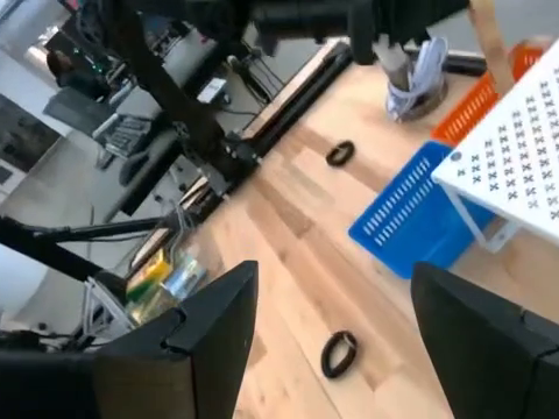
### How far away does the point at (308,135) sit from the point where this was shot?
766 mm

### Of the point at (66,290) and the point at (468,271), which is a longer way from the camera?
the point at (66,290)

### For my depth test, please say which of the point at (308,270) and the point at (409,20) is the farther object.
the point at (308,270)

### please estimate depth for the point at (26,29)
4371 mm

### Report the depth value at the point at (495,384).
65 mm

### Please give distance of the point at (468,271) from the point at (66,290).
3820 mm

